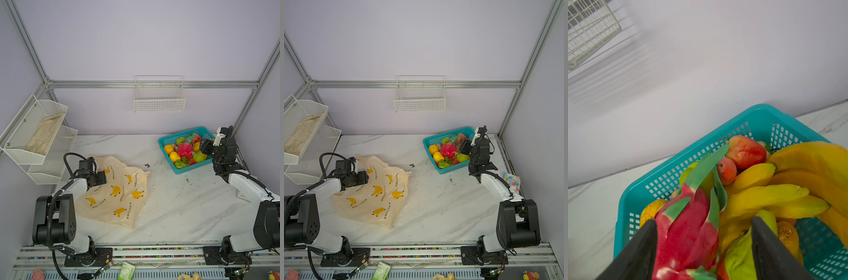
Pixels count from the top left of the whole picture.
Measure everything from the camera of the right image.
**The green pear seen at (739, 256) — depth (cm)? Use a full sentence.**
The green pear seen at (739, 256) has a depth from the camera of 18.0 centimetres.

**The pink dragon fruit seen at (688, 230) — depth (cm)? Use a full sentence.**
The pink dragon fruit seen at (688, 230) has a depth from the camera of 17.6 centimetres.

**Please say if the green pear seen at (739, 256) is on the left or right of the tool. Use a full sentence.**
Horizontally, the green pear seen at (739, 256) is offset from the gripper to the right.

**Does the end effector have to travel left to line up with the pink dragon fruit seen at (688, 230)?**
yes

**What is the up/down distance the TCP must travel in the tool frame to align with the pink dragon fruit seen at (688, 230) (cm)? Use a full sentence.**
Looking through the wrist camera, the vertical separation between the gripper's forward line and the pink dragon fruit seen at (688, 230) is 8.1 centimetres down.

**in the cam frame, jaws up or down toward the green pear seen at (739, 256)
Use a full sentence.**
Judging by the wrist camera, the tool tip reaches alignment with the green pear seen at (739, 256) by moving down.

